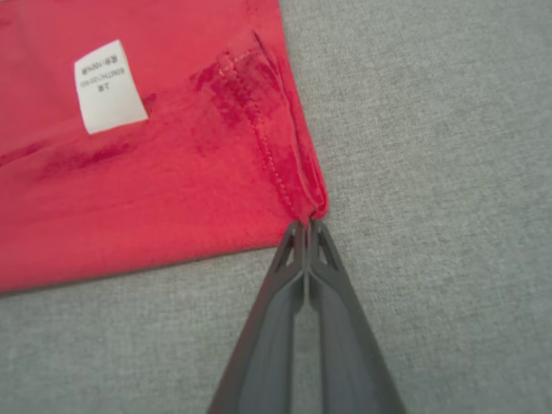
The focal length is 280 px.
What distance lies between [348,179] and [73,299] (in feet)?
0.39

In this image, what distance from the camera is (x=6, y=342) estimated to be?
11.6 centimetres

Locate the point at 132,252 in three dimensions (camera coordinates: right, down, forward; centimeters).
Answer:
(-5.5, 1.7, 11.2)

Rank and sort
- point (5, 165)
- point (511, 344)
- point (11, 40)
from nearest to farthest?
1. point (511, 344)
2. point (5, 165)
3. point (11, 40)

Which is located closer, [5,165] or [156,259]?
[156,259]

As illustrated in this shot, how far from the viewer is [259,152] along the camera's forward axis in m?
0.12

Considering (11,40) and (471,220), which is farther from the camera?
(11,40)

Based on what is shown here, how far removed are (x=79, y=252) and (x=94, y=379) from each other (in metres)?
0.05

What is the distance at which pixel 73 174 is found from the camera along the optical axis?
0.13 meters

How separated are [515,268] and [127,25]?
0.22 m

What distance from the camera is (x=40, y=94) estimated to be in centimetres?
15.3

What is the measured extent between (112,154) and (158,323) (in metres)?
0.07

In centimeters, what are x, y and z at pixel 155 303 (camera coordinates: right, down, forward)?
(-4.4, 3.6, 10.8)

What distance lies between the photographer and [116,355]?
106 mm

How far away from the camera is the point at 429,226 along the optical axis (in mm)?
97

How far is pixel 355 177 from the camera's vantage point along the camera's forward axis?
10.8 centimetres

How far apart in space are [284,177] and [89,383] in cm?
10.4

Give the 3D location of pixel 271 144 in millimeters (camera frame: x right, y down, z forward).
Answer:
(-2, -25, 115)

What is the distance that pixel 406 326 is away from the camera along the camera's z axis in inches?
3.52

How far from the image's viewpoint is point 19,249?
0.397 ft

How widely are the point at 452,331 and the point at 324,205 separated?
0.192ft

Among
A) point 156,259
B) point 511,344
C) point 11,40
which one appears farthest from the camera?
point 11,40

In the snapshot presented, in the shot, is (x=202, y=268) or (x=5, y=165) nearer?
(x=202, y=268)
